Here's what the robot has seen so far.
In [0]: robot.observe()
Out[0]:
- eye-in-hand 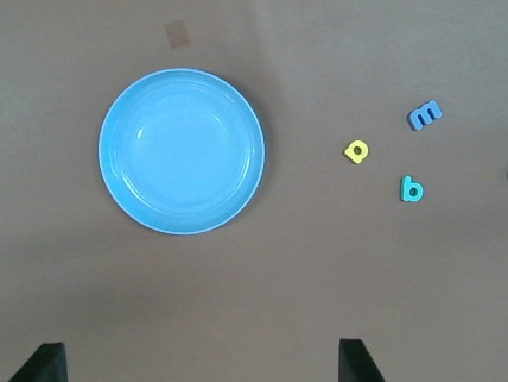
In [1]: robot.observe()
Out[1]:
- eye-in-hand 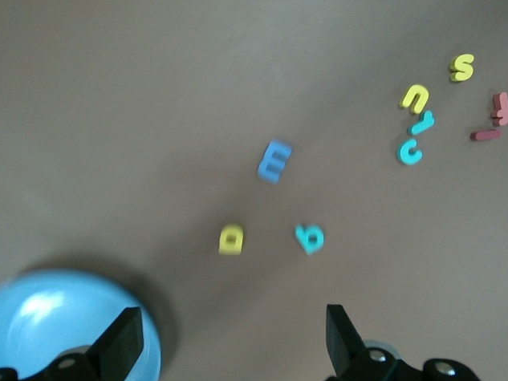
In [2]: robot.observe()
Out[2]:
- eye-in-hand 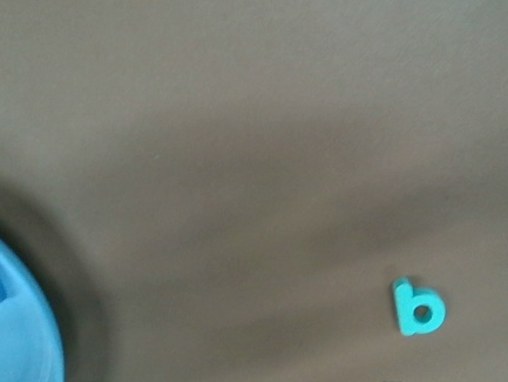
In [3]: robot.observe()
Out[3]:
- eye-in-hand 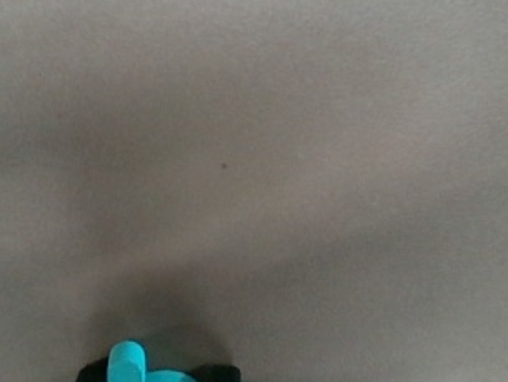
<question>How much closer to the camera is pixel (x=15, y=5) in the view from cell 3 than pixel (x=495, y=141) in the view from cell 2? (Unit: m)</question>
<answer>0.089</answer>
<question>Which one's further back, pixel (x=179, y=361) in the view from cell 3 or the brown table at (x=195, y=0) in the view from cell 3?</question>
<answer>pixel (x=179, y=361) in the view from cell 3</answer>
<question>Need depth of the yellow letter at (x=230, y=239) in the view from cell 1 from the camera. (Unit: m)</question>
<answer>0.336</answer>
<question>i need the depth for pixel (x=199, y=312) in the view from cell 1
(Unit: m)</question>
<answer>0.354</answer>
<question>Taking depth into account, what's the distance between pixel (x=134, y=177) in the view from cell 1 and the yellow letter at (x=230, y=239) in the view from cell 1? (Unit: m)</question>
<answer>0.118</answer>
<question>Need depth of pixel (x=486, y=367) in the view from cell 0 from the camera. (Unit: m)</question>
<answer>0.628</answer>
